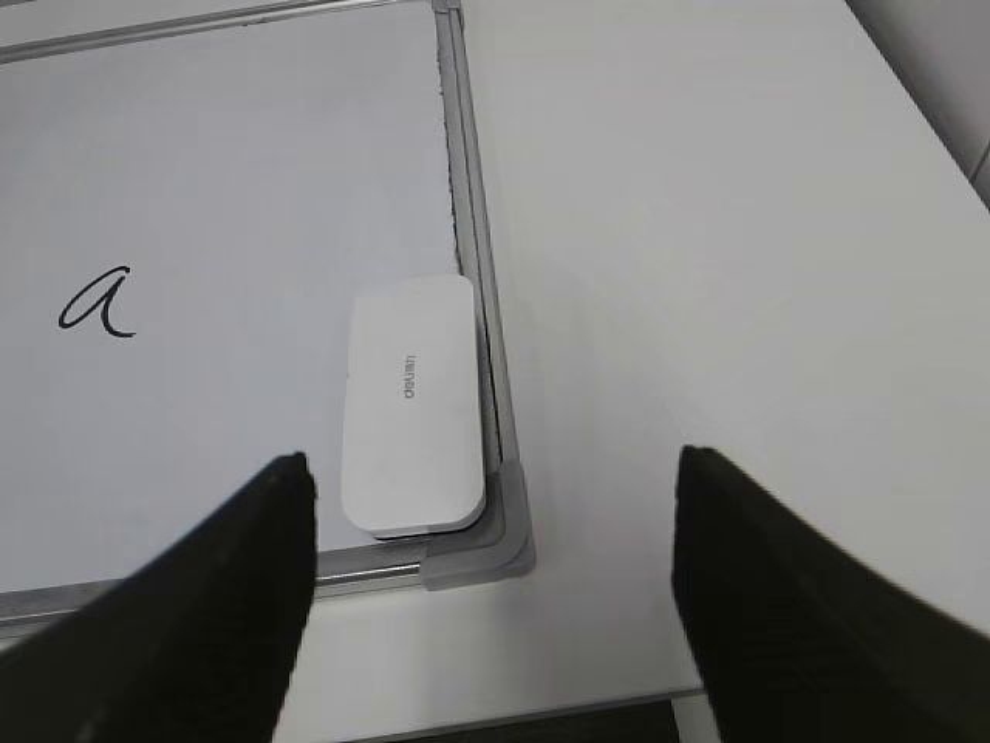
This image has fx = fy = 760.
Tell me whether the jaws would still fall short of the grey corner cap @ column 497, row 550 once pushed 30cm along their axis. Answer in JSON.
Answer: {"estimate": false}
